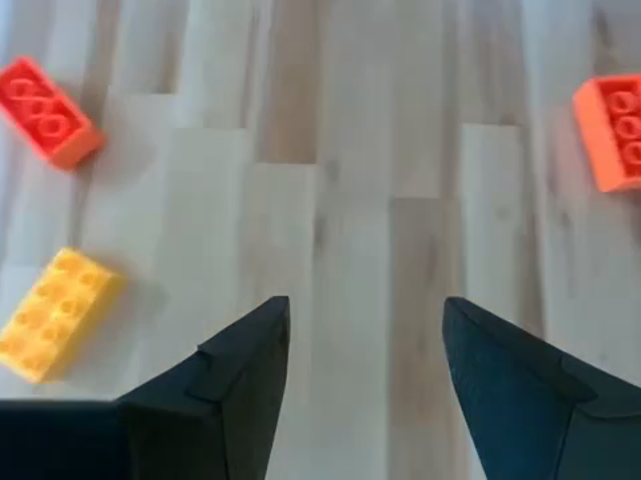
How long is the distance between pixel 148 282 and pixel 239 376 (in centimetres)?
20.4

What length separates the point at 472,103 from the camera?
271 millimetres

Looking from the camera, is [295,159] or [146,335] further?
[295,159]

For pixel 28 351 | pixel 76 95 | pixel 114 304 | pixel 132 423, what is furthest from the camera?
pixel 76 95

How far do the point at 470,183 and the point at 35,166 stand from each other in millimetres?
266

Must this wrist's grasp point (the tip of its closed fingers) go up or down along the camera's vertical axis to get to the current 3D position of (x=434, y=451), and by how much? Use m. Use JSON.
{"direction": "down", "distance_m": 0.093}

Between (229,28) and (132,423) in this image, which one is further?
(229,28)

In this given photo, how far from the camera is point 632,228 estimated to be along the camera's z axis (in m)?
0.249

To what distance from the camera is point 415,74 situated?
0.910ft

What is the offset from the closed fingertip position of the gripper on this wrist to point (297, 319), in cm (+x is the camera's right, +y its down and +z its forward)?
(-2.7, 2.5, 13.4)

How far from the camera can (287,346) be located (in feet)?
0.330

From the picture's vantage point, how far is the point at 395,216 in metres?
0.255

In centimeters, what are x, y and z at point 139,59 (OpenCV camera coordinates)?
(-11.8, -11.8, 28.5)

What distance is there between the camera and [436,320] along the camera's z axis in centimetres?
24.1

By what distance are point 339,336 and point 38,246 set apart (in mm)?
185

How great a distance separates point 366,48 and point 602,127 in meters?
0.151

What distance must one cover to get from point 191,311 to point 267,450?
0.174m

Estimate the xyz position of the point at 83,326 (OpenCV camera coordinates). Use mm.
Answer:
(-127, 46, 233)

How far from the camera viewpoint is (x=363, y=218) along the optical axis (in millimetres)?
256

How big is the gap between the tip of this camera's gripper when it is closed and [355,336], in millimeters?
136

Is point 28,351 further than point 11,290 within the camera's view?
No

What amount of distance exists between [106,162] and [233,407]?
25.0 centimetres

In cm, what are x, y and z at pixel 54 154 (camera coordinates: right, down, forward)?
(-15.0, -4.8, 24.6)

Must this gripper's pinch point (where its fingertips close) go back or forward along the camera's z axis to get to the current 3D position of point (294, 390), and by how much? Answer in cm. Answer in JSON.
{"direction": "forward", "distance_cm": 12.6}

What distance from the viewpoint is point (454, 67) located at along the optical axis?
278mm

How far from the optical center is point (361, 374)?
23.6cm

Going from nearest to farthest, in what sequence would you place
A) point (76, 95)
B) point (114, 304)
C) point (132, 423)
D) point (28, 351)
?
point (132, 423), point (28, 351), point (114, 304), point (76, 95)
